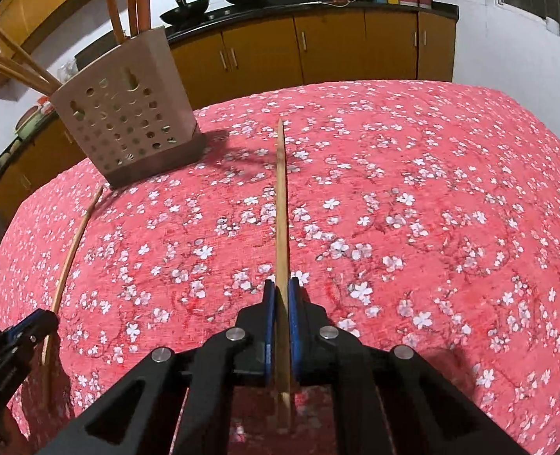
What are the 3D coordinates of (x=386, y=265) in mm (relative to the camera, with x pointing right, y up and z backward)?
(61, -22, -128)

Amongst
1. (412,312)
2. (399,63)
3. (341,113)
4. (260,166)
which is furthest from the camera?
(399,63)

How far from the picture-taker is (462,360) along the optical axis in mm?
84

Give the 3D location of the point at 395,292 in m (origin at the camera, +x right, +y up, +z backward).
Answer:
(0.063, -0.036, -0.117)

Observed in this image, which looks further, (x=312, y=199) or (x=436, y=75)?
(x=436, y=75)

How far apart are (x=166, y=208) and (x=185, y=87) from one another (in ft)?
4.046

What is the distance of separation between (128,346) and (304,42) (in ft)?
4.578

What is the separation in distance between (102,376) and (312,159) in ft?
0.777

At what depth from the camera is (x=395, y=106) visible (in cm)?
24.7

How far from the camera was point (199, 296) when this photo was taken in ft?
0.448

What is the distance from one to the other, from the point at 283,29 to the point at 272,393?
1.378m

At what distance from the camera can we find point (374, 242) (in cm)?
13.9

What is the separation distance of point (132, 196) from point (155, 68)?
0.131 metres

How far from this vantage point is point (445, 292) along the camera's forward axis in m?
0.109

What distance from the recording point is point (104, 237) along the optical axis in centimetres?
18.8

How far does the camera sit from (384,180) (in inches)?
6.67

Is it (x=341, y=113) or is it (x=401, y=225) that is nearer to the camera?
(x=401, y=225)

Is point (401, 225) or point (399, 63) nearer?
point (401, 225)

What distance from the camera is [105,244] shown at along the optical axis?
181mm

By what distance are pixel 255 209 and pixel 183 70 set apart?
1267 millimetres

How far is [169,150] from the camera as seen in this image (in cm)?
21.7

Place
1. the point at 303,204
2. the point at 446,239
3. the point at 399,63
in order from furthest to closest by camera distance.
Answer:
the point at 399,63 → the point at 303,204 → the point at 446,239

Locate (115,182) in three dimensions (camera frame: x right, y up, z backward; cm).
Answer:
(-19.4, 5.2, -23.3)
